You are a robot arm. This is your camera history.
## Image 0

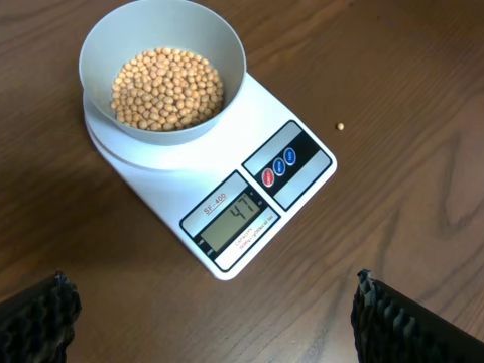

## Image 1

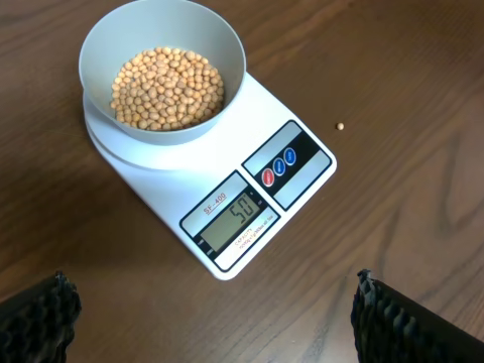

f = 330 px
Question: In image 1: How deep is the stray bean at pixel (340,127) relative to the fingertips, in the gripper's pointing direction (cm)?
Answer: 25 centimeters.

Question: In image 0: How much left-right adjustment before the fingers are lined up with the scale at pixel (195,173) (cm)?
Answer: Left: 2 centimeters.

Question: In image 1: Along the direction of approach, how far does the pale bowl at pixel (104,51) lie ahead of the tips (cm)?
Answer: 20 centimeters.

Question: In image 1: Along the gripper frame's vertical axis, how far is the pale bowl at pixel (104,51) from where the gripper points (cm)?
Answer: Up: 5 centimeters.

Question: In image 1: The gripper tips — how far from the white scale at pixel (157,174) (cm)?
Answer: 19 centimeters.

